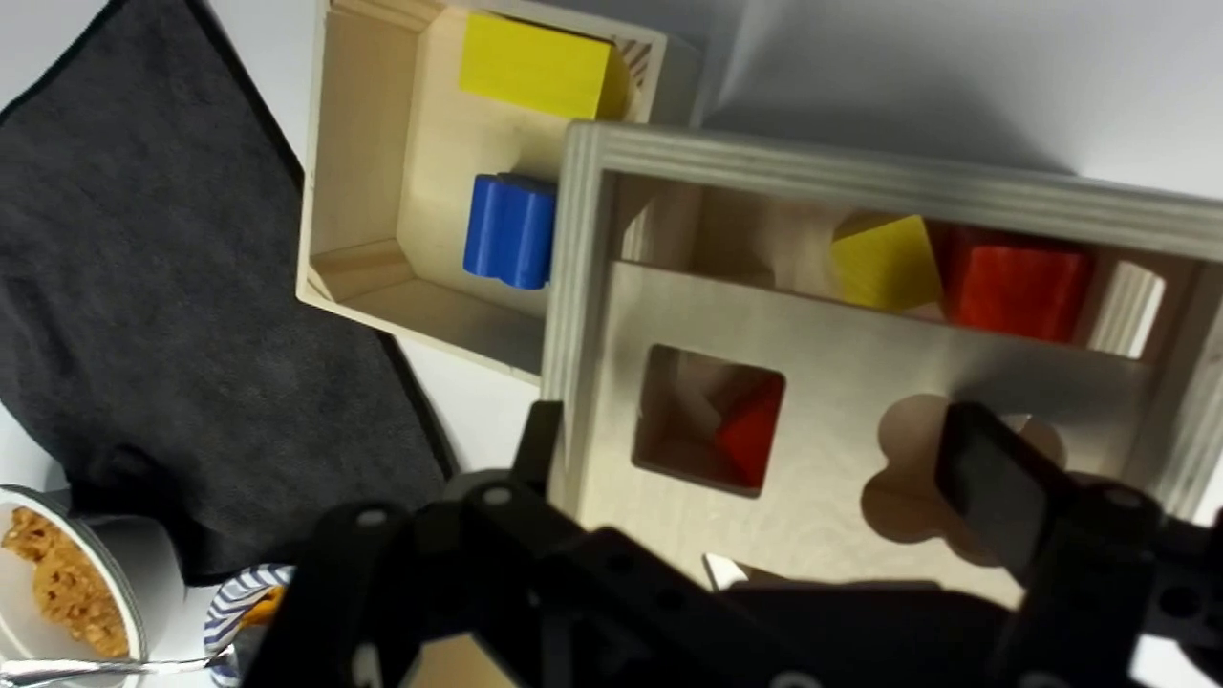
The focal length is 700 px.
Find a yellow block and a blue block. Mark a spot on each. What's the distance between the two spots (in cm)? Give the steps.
Yellow block: pixel (889, 262), depth ≈ 23.8 cm
Blue block: pixel (506, 235), depth ≈ 28.8 cm
Difference in the image plane ≈ 13.8 cm
Depth difference = 28.8 − 23.8 = 5.0 cm
Total distance = √(difference in the image plane² + depth difference²) = √(13.8² + 5.0²) = 14.7 cm
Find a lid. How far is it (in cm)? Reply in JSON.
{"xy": [822, 400], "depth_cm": 17.4}
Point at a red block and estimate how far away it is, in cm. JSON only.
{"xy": [1021, 287], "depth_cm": 20.1}
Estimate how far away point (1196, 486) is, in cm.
14.3
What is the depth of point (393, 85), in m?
0.305
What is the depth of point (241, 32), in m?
0.339
